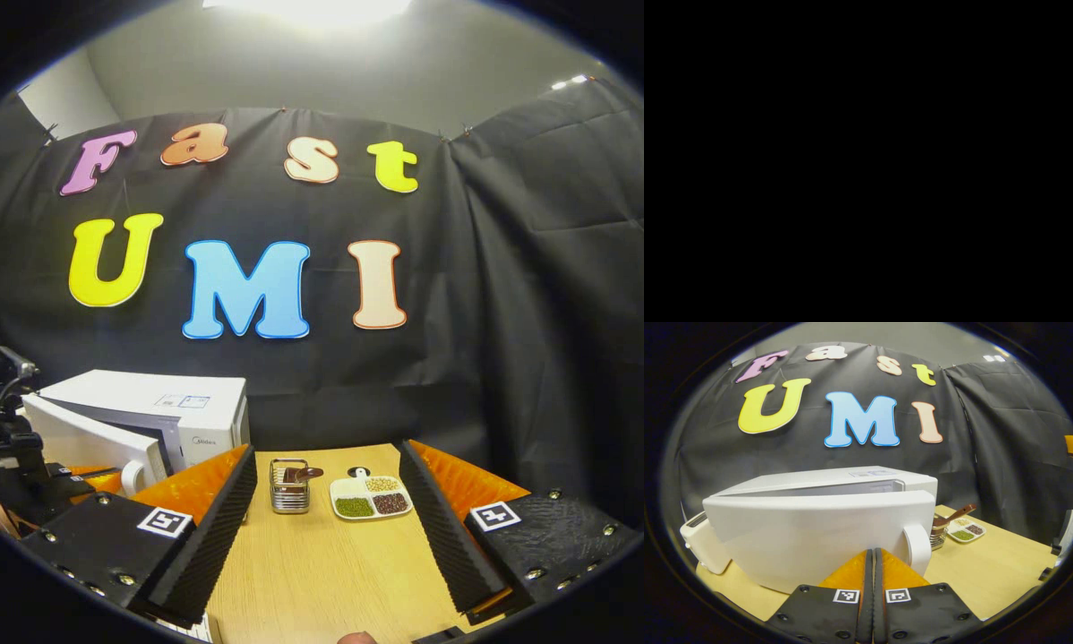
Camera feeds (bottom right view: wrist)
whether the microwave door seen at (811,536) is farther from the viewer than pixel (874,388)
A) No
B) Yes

A

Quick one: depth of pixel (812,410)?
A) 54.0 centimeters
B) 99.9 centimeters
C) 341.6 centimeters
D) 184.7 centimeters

A

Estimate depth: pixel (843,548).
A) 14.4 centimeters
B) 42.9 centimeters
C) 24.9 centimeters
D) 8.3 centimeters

A

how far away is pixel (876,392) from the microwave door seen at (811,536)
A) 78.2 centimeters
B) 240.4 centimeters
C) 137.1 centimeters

A

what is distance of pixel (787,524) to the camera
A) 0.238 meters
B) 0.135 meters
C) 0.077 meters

B

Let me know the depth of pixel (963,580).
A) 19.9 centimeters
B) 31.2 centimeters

A

